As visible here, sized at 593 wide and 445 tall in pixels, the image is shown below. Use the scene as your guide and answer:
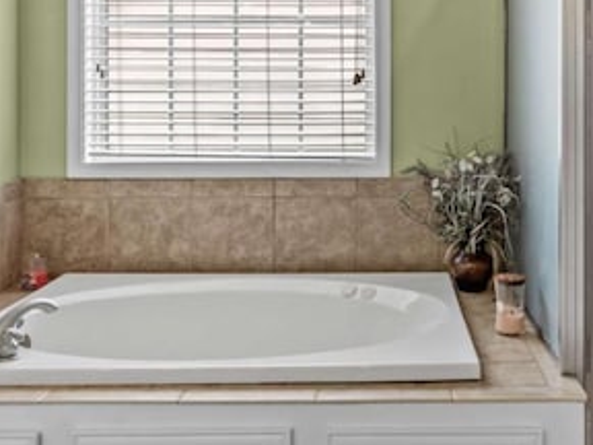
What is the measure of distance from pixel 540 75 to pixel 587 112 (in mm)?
347

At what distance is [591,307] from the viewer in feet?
6.89

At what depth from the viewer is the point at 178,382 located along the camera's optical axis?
2.18 m

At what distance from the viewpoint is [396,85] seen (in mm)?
3132

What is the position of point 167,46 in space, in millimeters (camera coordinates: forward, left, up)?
(3250, 504, 699)

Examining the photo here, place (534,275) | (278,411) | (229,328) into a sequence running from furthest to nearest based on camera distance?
(229,328) → (534,275) → (278,411)

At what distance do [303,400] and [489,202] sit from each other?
113 centimetres

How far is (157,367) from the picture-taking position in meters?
2.20

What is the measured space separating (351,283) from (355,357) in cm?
84

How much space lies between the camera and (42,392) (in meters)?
2.17

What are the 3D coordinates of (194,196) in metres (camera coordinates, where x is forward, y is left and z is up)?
(3.27, 0.39, 0.11)

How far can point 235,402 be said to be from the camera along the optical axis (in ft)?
6.80

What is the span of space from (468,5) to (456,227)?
882 mm

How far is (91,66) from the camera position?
3.29 m

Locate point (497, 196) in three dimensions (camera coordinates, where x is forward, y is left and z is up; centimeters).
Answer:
(283, -71, 9)

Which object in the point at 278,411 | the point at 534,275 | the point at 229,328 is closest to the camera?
the point at 278,411

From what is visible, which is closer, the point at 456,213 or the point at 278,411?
the point at 278,411

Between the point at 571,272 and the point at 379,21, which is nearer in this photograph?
the point at 571,272

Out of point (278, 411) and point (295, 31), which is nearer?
point (278, 411)

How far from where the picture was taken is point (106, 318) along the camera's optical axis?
3.01 meters

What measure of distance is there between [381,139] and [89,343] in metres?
1.28

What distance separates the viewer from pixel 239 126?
325 centimetres

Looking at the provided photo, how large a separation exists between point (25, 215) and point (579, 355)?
2236 mm
